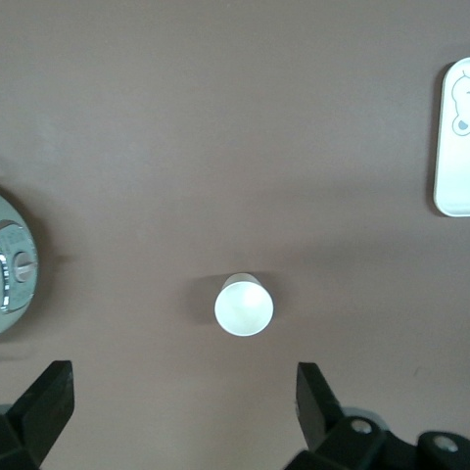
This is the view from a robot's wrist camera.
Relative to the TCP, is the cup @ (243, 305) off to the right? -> Yes.
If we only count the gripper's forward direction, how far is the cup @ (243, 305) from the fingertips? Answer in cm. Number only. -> 34.2
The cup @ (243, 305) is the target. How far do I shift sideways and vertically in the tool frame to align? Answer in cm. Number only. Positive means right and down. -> 5.6, 5.7
